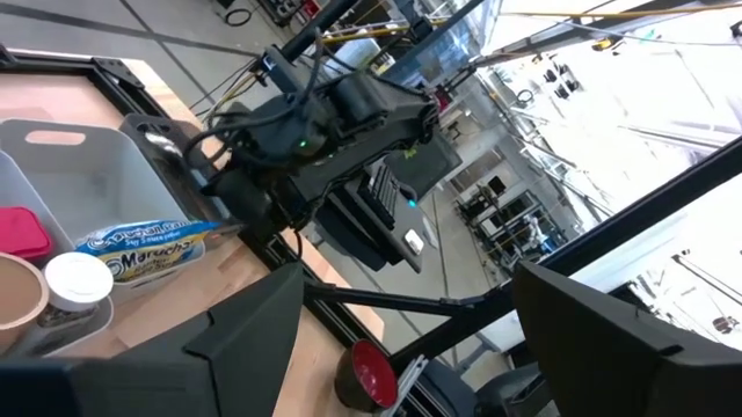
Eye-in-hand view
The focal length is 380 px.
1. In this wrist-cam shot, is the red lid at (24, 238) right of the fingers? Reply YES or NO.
NO
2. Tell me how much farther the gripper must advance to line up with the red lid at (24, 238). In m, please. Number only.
0.169
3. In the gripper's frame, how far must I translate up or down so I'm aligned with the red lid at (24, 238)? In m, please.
down: 0.063
